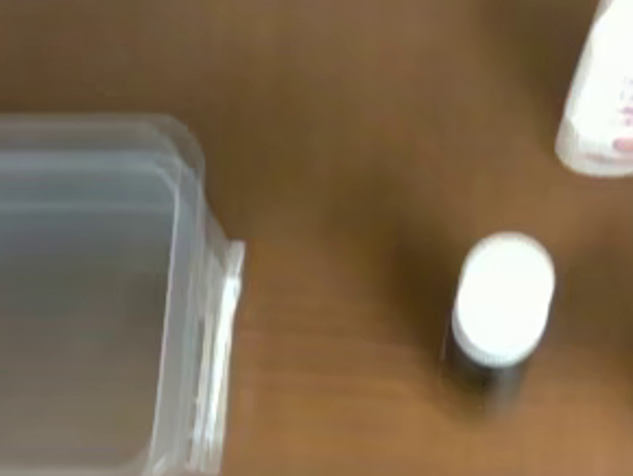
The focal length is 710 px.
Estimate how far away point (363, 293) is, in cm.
34.6
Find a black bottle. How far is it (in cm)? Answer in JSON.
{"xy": [500, 304], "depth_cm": 22.4}
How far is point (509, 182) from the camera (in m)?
0.360
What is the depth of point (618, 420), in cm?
32.3
